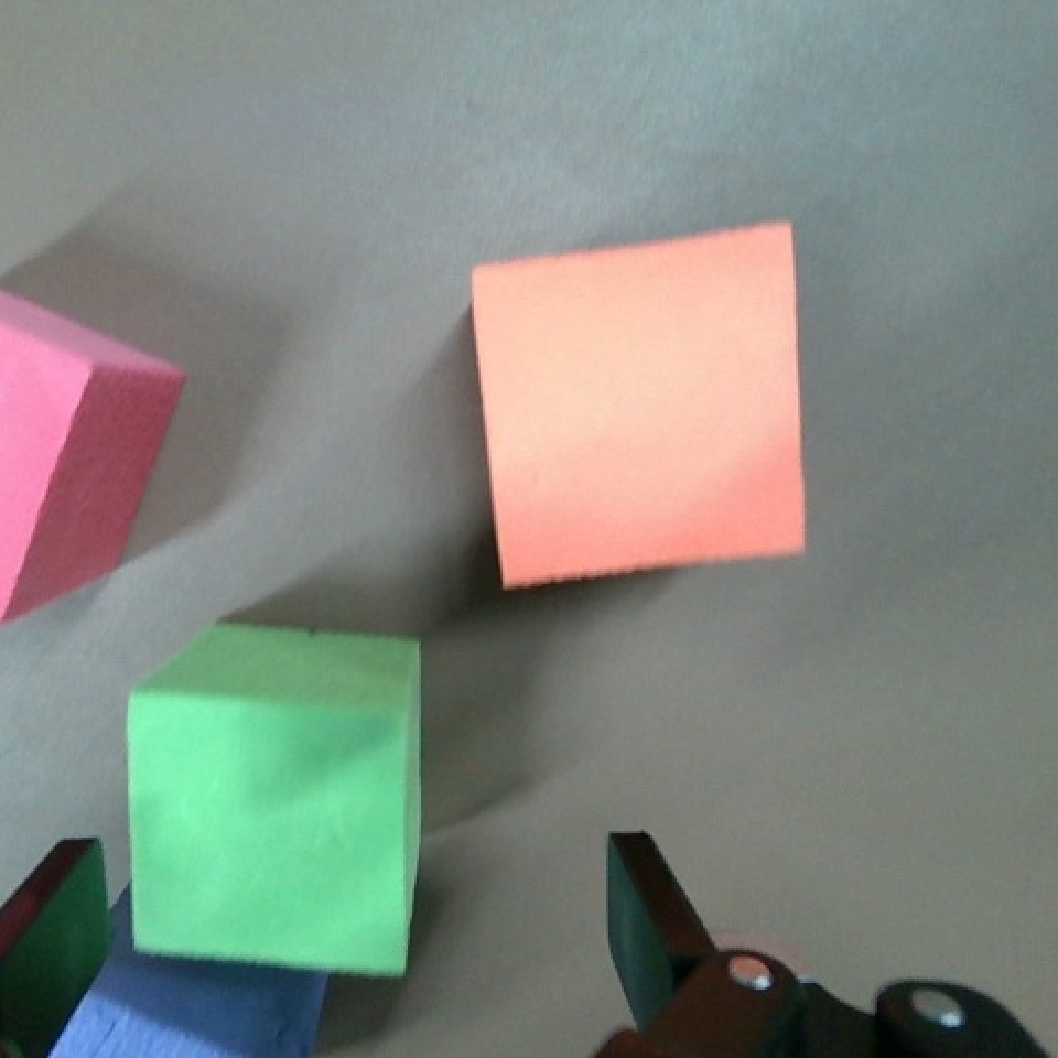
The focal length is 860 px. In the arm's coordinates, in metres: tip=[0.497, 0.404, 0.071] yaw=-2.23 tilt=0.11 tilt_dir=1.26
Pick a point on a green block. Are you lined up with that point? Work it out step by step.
Green block: pixel (274, 737)
Where the gripper would land: (369, 808)
Offset right in the image ≈ -0.019 m
Offset up in the image ≈ 0.015 m
Image right, in the arm's axes = (cos(yaw), sin(yaw)) = (cos(-2.23), sin(-2.23)) = (-0.612, -0.790)
Image up, in the arm's axes = (-sin(yaw), cos(yaw)) = (0.790, -0.612)
Move = offset right · image right + offset up · image up = -0.019 · (-0.612, -0.790) + 0.015 · (0.790, -0.612) = (0.023, 0.006) m
New position = tip + move = (0.497, 0.404) + (0.023, 0.006) = (0.520, 0.410) m
Length of the move = √(0.023² + 0.006²) = 0.024 m
Lined up (within 0.02 m)? 0.024 ≥ 0.02, so no
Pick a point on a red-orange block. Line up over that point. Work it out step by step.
Red-orange block: pixel (638, 364)
Where the gripper would land: (369, 808)
Offset right in the image ≈ 0.053 m
Offset up in the image ≈ 0.089 m
Image right, in the arm's axes = (cos(yaw), sin(yaw)) = (cos(-2.23), sin(-2.23)) = (-0.612, -0.790)
Image up, in the arm's axes = (-sin(yaw), cos(yaw)) = (0.790, -0.612)
Move = offset right · image right + offset up · image up = 0.053 · (-0.612, -0.790) + 0.089 · (0.790, -0.612) = (0.038, -0.096) m
New position = tip + move = (0.497, 0.404) + (0.038, -0.096) = (0.535, 0.308) m
Length of the move = √(0.038² + (-0.096)²) = 0.103 m
Lined up before moving (within 0.02 m)? 0.103 ≥ 0.02, so no
